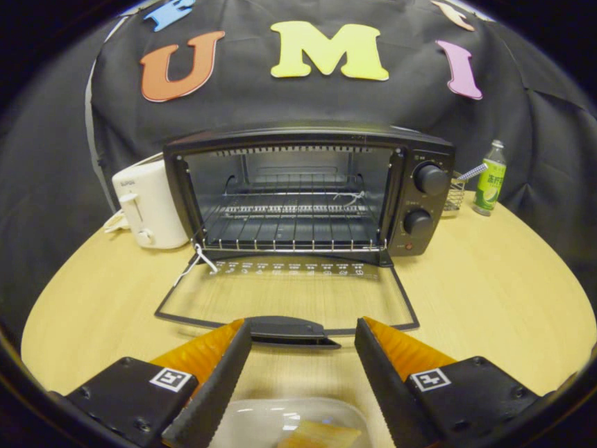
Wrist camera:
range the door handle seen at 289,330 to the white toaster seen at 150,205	27 cm
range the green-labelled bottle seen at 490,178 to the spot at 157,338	69 cm
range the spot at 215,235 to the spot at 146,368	26 cm
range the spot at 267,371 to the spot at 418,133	35 cm
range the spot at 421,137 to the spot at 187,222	31 cm
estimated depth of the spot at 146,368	6 cm
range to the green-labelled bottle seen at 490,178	36 cm
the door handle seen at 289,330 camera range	16 cm
